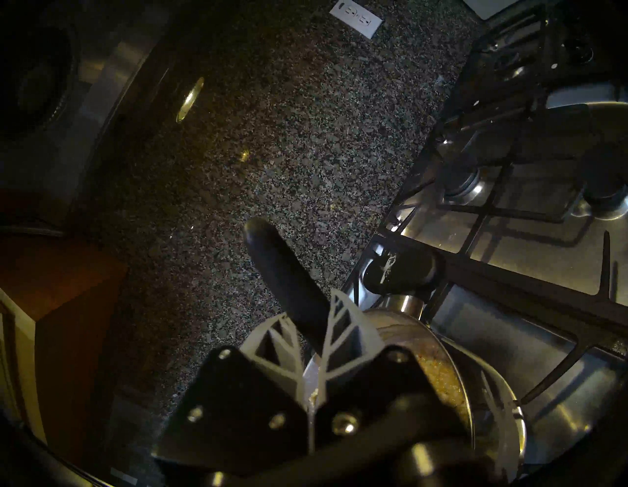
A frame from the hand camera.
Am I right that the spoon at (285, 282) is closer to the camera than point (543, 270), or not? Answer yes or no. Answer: Yes.
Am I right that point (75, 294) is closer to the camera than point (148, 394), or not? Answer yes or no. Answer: Yes.
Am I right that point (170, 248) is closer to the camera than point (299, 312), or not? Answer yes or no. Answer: No.
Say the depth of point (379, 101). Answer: 0.515 m.
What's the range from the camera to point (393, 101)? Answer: 0.520 m.
